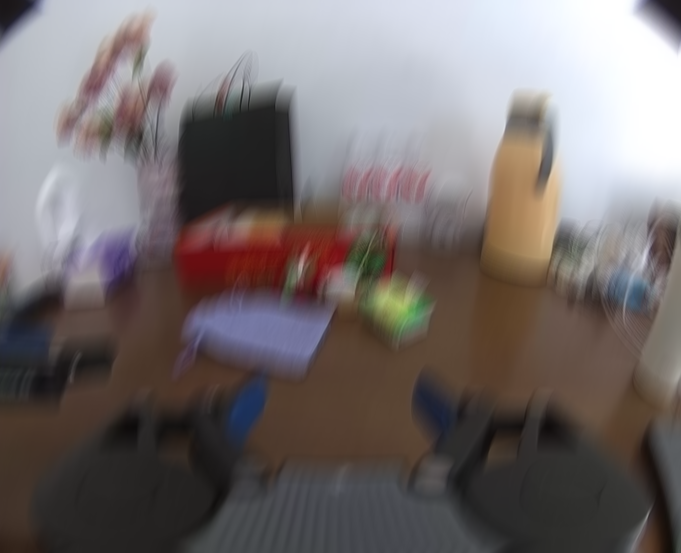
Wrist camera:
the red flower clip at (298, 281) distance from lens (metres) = 0.384
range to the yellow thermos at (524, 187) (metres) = 0.443
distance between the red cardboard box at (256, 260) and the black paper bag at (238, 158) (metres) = 0.308
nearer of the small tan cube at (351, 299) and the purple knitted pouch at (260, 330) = purple knitted pouch
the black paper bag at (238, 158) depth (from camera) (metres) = 0.585
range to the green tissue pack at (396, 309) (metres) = 0.322
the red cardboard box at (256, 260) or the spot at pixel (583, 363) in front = spot at pixel (583, 363)
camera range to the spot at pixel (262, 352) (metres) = 0.285
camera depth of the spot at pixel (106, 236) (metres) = 0.483
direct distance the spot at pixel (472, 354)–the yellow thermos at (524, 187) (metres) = 0.342
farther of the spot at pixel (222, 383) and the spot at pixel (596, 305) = spot at pixel (596, 305)
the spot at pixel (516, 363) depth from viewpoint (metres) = 0.271
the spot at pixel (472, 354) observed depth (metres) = 0.288
